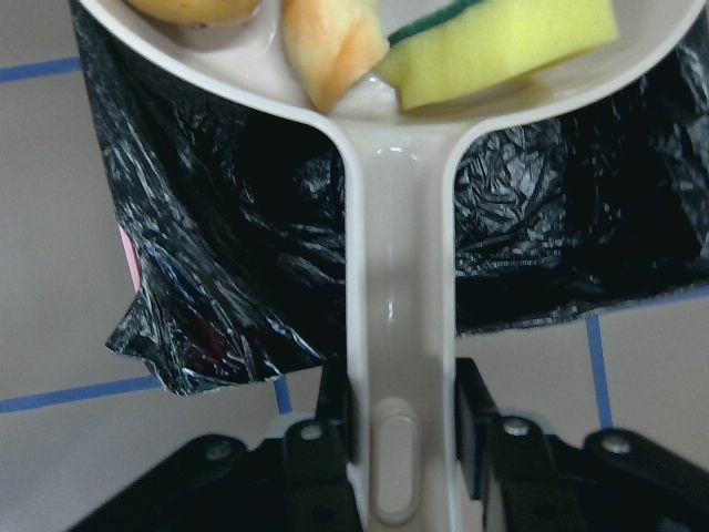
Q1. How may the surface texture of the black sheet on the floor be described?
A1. Wrinkled and glossy

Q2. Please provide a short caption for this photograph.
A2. A gripper holds a pale scoop carrying several items above a tiled floor.

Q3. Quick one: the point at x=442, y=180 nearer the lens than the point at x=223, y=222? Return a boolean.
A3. true

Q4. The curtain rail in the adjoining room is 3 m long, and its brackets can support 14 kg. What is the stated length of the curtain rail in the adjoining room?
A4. 3 m

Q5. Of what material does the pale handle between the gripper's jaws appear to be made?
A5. It appears to be made of smooth, moulded plastic.

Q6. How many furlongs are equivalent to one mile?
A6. Eight furlongs

